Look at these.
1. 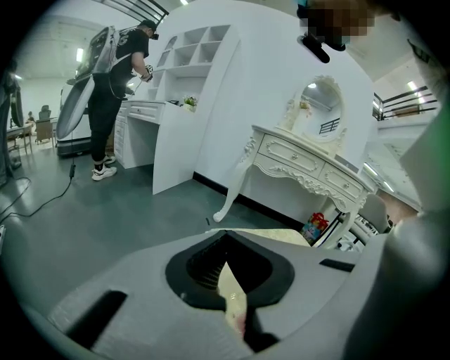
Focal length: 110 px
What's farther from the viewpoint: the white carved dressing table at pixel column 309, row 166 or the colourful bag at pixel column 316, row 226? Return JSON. {"result": "colourful bag"}
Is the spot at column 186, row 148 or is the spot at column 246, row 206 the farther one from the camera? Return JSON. {"result": "spot at column 246, row 206"}
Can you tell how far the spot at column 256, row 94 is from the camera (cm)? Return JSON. {"result_cm": 86.2}
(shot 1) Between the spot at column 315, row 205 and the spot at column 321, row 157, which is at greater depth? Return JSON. {"result": "spot at column 315, row 205"}
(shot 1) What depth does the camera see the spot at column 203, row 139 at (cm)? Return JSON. {"result_cm": 117.1}
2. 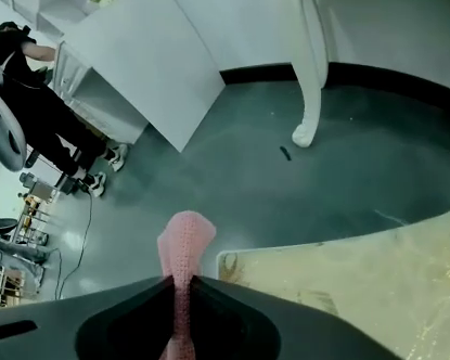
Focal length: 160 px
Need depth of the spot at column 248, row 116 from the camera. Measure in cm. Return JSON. {"result_cm": 81.1}
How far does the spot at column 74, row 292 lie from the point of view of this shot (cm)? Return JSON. {"result_cm": 68.4}
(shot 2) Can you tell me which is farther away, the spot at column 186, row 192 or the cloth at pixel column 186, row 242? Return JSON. {"result": "spot at column 186, row 192"}
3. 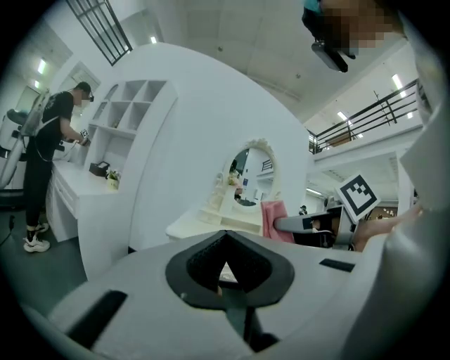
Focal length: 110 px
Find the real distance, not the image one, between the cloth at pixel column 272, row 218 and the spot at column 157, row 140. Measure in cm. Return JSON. {"result_cm": 117.9}
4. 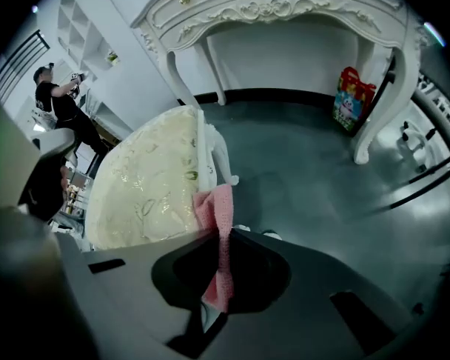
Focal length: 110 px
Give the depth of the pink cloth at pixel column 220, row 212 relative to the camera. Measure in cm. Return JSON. {"result_cm": 10.5}
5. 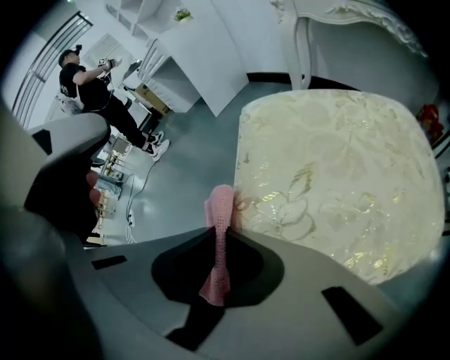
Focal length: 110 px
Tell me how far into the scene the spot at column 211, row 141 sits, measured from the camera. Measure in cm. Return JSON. {"result_cm": 80.7}
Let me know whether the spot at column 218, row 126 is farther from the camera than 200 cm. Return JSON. {"result": false}
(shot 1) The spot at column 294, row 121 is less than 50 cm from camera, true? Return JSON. {"result": false}
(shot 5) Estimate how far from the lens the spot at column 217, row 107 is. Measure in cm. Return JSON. {"result_cm": 83.7}
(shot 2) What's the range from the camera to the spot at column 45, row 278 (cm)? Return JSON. {"result_cm": 93.5}
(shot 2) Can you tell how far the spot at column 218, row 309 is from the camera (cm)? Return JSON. {"result_cm": 6.8}
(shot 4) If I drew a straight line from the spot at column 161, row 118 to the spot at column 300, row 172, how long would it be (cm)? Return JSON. {"result_cm": 56.0}
